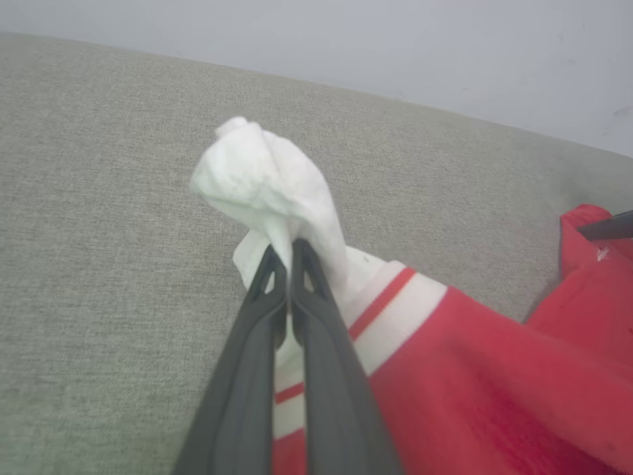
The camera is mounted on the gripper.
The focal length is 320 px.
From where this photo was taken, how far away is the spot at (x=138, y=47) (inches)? 17.4
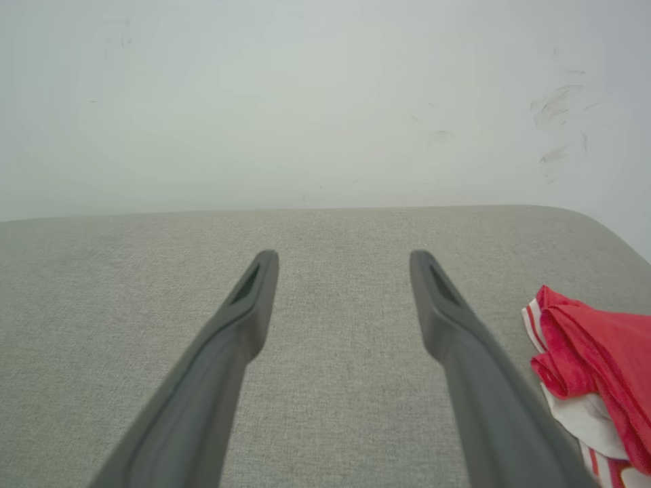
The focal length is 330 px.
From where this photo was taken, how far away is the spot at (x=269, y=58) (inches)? 22.0
